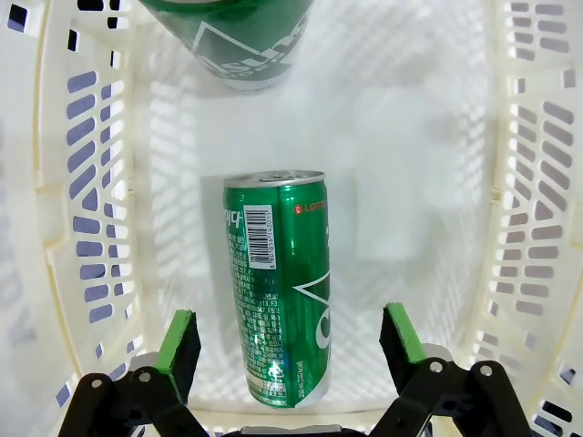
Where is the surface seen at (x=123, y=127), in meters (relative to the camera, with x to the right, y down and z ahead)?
(-0.094, -0.054, 0.164)

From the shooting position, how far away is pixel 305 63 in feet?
0.567

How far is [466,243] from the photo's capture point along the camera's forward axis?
0.203 meters

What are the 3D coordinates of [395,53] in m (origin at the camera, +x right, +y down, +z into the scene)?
(0.063, -0.102, 0.172)

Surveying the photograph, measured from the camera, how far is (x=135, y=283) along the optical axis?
0.188 m

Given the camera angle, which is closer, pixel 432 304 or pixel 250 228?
pixel 250 228

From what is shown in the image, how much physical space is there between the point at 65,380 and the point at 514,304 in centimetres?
24.4

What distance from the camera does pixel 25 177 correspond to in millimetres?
87

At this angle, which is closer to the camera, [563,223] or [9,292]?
[9,292]

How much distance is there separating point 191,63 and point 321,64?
0.245ft

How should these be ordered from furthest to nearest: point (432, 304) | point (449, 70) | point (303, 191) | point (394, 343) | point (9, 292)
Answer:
point (432, 304)
point (449, 70)
point (303, 191)
point (394, 343)
point (9, 292)

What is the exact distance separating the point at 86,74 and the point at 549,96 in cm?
23.5

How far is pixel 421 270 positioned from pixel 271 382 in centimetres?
11.9

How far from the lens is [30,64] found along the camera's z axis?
0.079 meters

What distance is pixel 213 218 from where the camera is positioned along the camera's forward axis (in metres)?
0.192

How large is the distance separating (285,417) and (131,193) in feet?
0.650

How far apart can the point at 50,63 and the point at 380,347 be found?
252 mm

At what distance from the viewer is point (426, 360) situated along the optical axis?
9.6cm

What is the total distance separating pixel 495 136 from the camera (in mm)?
186

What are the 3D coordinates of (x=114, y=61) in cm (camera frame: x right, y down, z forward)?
(-9.3, -8.6, 14.2)

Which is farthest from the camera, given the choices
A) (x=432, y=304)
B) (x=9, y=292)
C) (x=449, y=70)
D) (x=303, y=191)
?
(x=432, y=304)

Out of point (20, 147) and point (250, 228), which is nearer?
point (20, 147)

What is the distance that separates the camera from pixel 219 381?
8.69 inches
